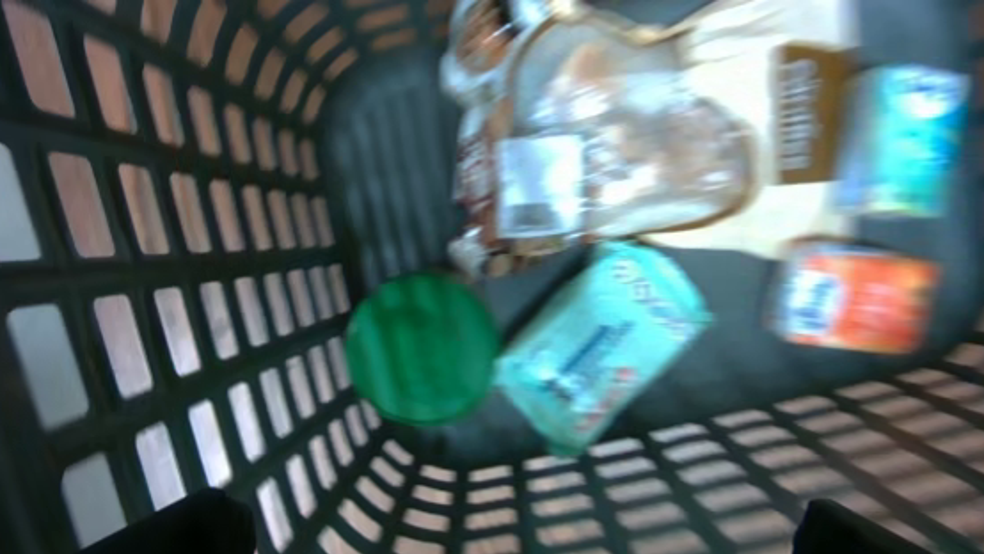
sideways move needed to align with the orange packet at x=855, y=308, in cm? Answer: 18.3 centimetres to the right
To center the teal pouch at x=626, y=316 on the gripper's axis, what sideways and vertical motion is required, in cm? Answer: 5.9 centimetres to the right, 6.0 centimetres down
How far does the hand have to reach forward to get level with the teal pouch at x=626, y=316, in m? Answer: Roughly 0.205 metres
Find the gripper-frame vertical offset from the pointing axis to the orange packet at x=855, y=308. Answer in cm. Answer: 5.7 centimetres down
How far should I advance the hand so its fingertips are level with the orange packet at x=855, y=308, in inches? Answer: Roughly 8.3 inches
